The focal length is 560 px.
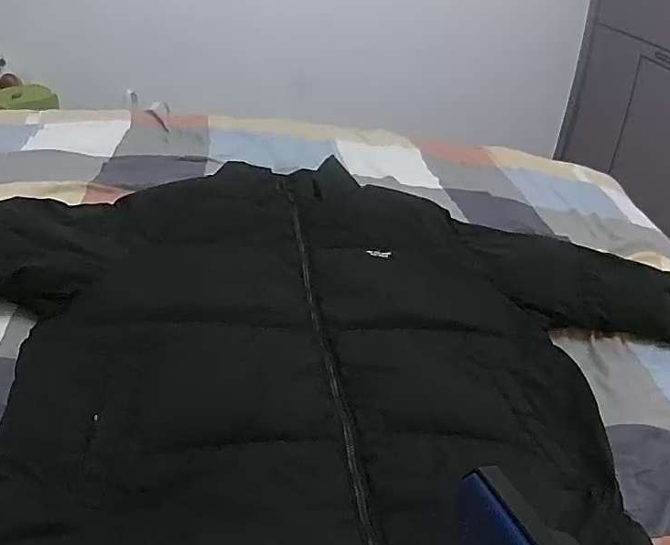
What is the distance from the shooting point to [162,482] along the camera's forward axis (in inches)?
14.98

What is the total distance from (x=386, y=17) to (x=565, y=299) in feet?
5.165

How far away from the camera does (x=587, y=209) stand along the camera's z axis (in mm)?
1074

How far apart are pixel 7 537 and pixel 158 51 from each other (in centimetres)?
190.7

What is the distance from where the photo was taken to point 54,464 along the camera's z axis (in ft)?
1.243

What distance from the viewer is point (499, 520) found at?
95 millimetres

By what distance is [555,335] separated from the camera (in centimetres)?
68.9

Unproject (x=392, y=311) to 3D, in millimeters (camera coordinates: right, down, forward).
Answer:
(64, 43, 620)

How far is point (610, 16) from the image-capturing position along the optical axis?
5.973 ft

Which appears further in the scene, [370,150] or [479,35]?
[479,35]

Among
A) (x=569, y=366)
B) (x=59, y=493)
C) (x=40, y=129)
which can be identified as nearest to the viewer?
(x=59, y=493)

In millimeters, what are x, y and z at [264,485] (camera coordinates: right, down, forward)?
(-46, 152, 378)

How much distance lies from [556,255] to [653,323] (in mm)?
177

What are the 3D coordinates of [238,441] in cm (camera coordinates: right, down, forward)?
(-7.2, 13.1, 41.7)

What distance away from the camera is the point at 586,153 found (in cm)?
207.6

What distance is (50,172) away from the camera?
84.4 centimetres

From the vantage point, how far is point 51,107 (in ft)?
5.534

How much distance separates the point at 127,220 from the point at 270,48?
57.19 inches

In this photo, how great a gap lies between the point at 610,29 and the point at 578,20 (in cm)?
20.0

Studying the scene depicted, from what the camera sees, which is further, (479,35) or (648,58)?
(479,35)

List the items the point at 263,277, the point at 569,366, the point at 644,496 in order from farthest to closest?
1. the point at 263,277
2. the point at 569,366
3. the point at 644,496

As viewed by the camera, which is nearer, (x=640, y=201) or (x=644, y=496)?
(x=644, y=496)

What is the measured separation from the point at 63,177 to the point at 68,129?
0.796 feet
